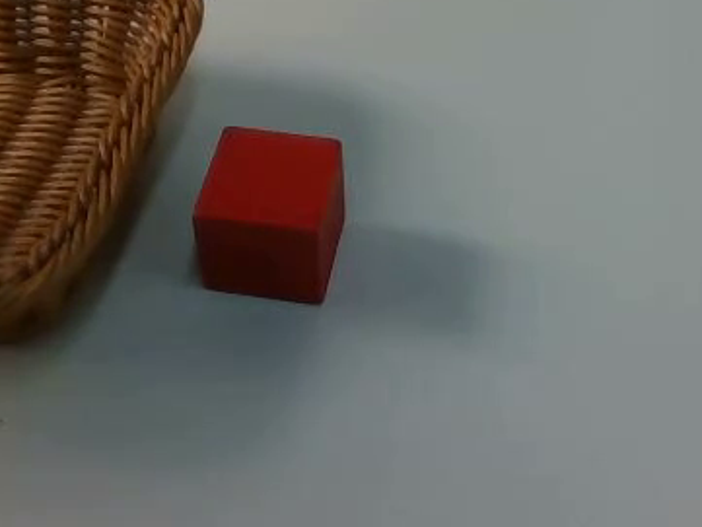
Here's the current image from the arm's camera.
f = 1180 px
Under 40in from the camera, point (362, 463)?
yes
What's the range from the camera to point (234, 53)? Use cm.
58.3cm
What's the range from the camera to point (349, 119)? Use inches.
21.7in
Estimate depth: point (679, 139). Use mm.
538mm
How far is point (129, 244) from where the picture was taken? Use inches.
19.9in
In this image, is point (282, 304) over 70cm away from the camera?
no
